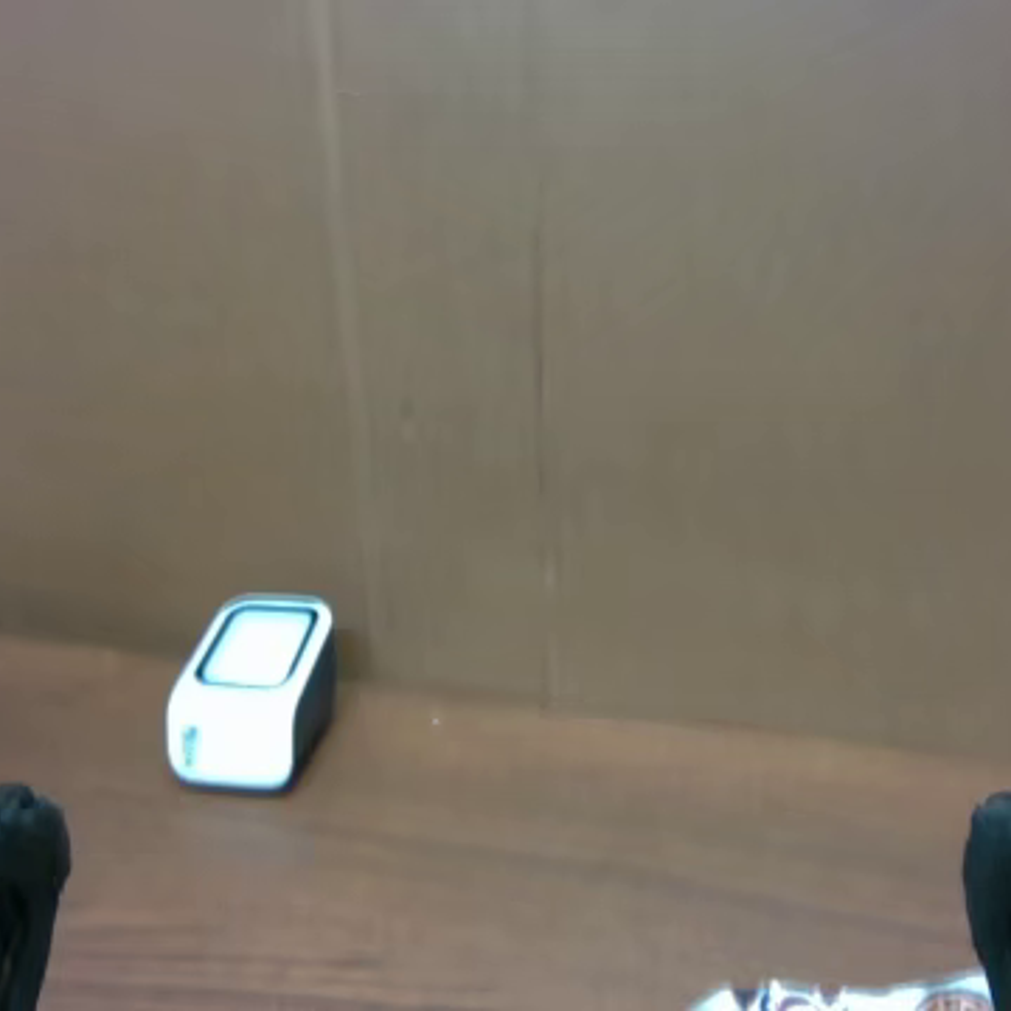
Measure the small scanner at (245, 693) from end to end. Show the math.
Real size ≈ 10.9 cm
Edge pixels: (172, 693), (332, 693)
Size in pixels = 332 − 172 = 160 px
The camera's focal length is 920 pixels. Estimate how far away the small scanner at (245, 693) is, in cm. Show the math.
Distance = focal length × real size / size in pixels = 920 × 10.9 / 160 = 62.7 cm
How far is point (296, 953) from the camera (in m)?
0.493
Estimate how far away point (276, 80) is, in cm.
59.0
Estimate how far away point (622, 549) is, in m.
0.642
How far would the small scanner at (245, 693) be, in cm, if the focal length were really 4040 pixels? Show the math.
Distance = focal length × real size / size in pixels = 4040 × 10.9 / 160 = 275.2 cm
